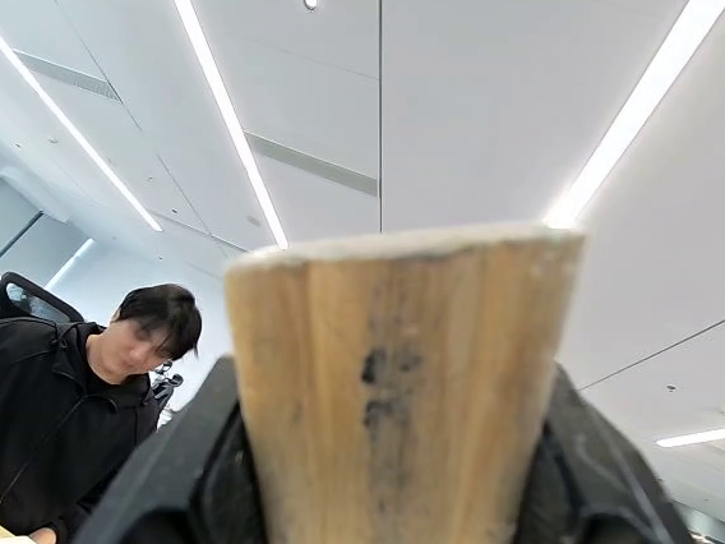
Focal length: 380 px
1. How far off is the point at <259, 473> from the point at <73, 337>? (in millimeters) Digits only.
1218
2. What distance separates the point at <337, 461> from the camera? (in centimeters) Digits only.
6.0
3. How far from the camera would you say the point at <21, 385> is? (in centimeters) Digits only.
93.7
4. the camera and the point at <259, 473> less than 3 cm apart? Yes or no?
No
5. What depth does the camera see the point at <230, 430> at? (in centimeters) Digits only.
6.1
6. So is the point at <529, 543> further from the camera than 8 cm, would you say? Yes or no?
No
